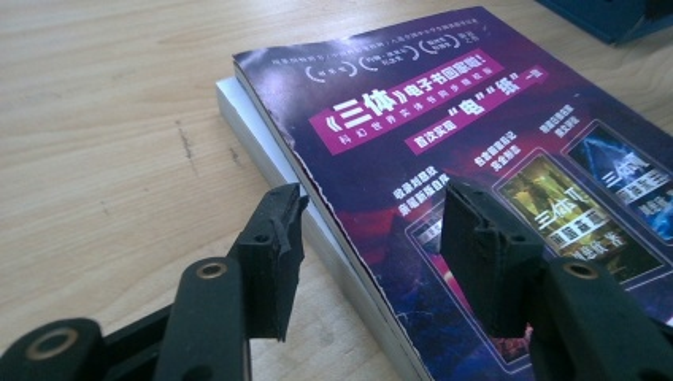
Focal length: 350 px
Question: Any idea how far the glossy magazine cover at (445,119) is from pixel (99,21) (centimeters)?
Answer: ~24.9 cm

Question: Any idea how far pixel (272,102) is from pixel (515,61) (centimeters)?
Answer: ~15.2 cm

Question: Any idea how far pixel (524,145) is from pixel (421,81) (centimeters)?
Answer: ~6.3 cm

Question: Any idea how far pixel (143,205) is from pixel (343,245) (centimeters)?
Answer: ~10.0 cm

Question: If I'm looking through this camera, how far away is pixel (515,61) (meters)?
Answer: ~0.210 m

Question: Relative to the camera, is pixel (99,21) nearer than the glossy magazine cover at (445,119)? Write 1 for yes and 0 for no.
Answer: 0

